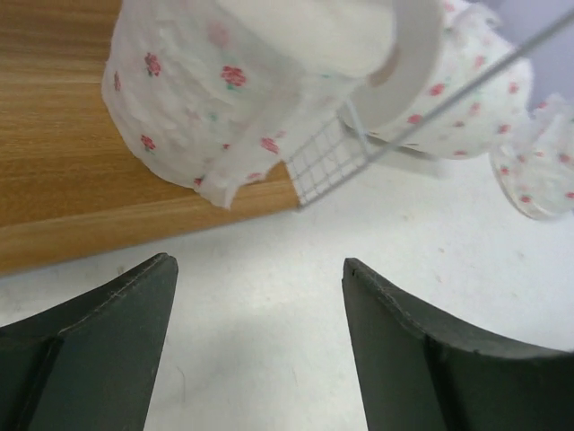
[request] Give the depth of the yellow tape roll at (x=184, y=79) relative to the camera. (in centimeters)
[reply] This photo doesn't show any yellow tape roll.
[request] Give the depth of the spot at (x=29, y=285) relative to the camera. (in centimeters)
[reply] around 17.5 cm
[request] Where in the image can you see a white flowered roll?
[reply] (x=198, y=100)
